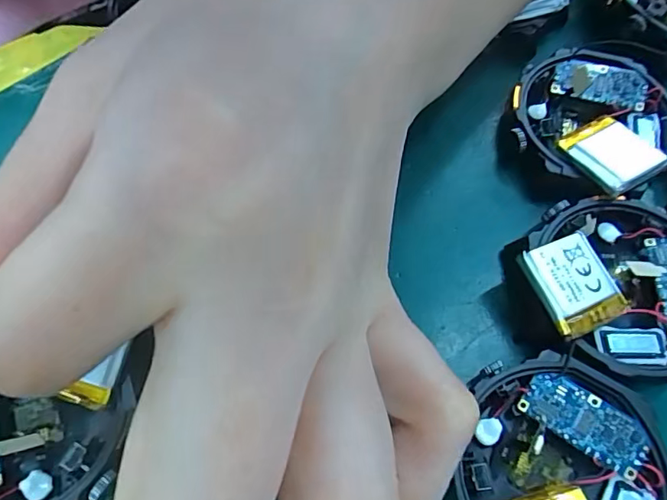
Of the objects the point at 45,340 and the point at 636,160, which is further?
the point at 636,160

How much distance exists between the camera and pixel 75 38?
6.89 inches

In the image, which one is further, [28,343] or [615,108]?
[615,108]

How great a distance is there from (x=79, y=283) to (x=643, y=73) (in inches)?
6.79

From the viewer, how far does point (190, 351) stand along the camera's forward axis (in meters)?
0.070

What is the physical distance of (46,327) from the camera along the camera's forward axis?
70 millimetres

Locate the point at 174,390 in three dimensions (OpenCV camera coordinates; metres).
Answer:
(-0.021, 0.019, 0.069)

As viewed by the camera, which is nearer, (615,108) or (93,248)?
(93,248)

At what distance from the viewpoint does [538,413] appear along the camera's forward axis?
121 millimetres

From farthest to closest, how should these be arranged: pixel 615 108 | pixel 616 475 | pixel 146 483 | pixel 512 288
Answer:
pixel 615 108
pixel 512 288
pixel 616 475
pixel 146 483

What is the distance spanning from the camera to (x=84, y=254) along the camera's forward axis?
0.067 m

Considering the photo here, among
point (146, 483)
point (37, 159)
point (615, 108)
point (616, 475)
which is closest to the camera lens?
point (146, 483)

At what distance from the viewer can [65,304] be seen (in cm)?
6.9

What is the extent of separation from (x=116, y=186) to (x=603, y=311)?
11.4 centimetres

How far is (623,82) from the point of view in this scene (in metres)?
0.165

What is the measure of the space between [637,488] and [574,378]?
0.025 meters

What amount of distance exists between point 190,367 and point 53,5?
30.9 centimetres

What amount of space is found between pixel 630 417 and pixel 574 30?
5.55 inches

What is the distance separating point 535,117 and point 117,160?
13.5cm

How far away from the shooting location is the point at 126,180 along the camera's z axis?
0.210ft

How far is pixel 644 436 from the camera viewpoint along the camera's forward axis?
0.382 feet

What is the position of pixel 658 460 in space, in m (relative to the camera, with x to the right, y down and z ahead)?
(0.070, 0.046, 0.114)

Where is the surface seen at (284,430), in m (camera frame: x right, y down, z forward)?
(-0.007, 0.024, 0.070)
